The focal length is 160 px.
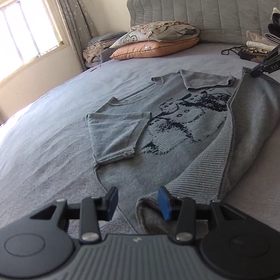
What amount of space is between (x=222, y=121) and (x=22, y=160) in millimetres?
548

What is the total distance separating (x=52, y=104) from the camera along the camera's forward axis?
82.2 centimetres

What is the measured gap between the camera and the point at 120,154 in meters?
0.263

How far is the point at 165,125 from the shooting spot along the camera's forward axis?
1.022ft

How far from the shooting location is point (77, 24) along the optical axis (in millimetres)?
1906

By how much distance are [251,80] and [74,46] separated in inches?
98.63

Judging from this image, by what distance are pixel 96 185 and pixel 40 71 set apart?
252.7cm

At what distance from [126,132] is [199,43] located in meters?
1.074

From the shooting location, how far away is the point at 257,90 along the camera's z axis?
259 millimetres

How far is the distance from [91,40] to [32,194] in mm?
2406

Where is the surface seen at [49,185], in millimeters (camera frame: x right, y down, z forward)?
(-182, 89, 278)

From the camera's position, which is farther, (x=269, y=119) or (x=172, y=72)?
(x=172, y=72)

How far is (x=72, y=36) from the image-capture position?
1937 millimetres

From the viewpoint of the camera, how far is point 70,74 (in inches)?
87.80

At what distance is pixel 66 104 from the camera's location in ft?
2.237

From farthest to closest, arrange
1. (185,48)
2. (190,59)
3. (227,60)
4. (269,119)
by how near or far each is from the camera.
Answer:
1. (185,48)
2. (190,59)
3. (227,60)
4. (269,119)

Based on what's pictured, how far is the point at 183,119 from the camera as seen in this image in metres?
0.310

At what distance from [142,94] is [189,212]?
1.424 ft

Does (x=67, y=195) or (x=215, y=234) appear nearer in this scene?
(x=215, y=234)

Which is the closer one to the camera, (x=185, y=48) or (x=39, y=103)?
(x=185, y=48)

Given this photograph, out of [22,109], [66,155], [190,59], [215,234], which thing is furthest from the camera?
[22,109]

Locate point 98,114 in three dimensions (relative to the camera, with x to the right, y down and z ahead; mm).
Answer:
(-110, -68, 420)

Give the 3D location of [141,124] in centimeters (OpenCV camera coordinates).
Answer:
(0.4, -3.3, 33.6)
